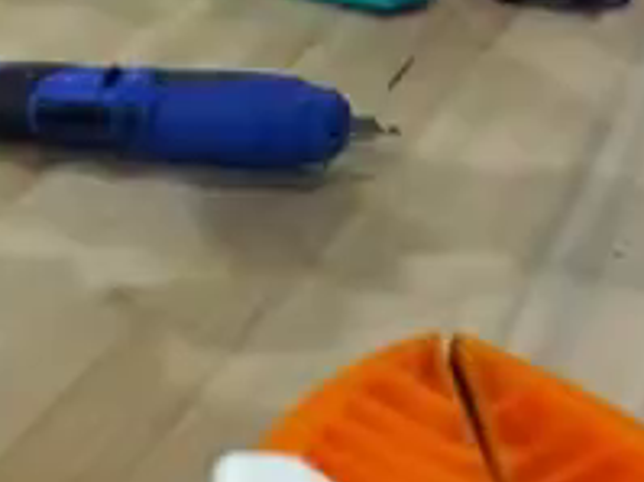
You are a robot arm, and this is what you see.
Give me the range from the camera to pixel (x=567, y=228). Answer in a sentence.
The camera sees pixel (x=567, y=228) at a depth of 57.7cm.
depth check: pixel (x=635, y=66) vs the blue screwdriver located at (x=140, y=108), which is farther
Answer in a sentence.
Of pixel (x=635, y=66) and the blue screwdriver located at (x=140, y=108), the one sitting further away is pixel (x=635, y=66).
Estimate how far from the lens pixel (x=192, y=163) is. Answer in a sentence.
Measured from the camera, pixel (x=192, y=163) is 57.5cm away.
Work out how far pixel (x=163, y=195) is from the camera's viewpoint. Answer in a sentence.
Looking through the camera, pixel (x=163, y=195) is about 55.6cm away.
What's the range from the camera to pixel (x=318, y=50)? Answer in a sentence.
Pixel (x=318, y=50) is at a depth of 72.2cm.
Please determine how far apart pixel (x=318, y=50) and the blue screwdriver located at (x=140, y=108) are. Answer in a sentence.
In the real scene, pixel (x=318, y=50) and the blue screwdriver located at (x=140, y=108) are separated by 19.4cm, point to point.
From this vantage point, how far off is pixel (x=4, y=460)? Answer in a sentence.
Along the camera's viewing axis, pixel (x=4, y=460) is 39.2cm out.
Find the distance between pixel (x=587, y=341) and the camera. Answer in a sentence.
From the lens, pixel (x=587, y=341) is about 50.0cm away.
